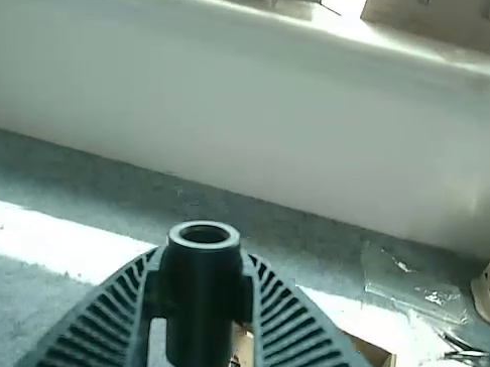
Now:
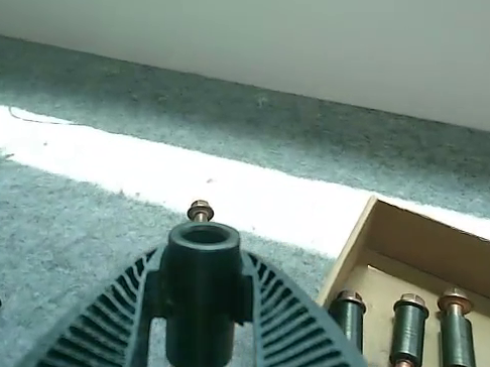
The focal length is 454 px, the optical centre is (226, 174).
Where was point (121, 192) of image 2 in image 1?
[66, 273]
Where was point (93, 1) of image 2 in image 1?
[44, 100]
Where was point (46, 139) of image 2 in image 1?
[2, 223]
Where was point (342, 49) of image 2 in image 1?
[242, 157]
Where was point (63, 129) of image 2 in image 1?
[15, 213]
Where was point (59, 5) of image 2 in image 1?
[14, 99]
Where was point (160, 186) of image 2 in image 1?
[98, 267]
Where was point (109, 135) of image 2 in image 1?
[55, 220]
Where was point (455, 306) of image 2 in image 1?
hidden
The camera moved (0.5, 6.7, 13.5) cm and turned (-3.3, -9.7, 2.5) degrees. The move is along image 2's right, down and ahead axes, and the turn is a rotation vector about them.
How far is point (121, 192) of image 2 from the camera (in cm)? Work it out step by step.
Match in image 1: (66, 273)
Lens distortion: small
Without the rotation = (66, 273) rotated by (3.3, 9.7, -2.5) degrees = (153, 247)
Parallax in y = 247 - 192 = 55 px
Pixels from centre = 247 - 174 = 73 px
Depth = (focal length · move down - pixels from centre · move ahead) / parallax = (454 · 6.7 - 73 · 13.5) / 55 = (3041.8 - 985.5) / 55 = 2056.3 / 55 = 37.4 cm
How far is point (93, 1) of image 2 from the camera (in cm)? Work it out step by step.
Match in image 1: (44, 100)
Lens distortion: small
Without the rotation = (44, 100) rotated by (3.3, 9.7, -2.5) degrees = (124, 83)
Parallax in y = 83 - 1 = 82 px
Pixels from centre = 83 - 174 = -91 px
Depth = (focal length · move down - pixels from centre · move ahead) / parallax = (454 · 6.7 - (-91) · 13.5) / 82 = (3041.8 - (-1228.5)) / 82 = 4270.3 / 82 = 52.1 cm
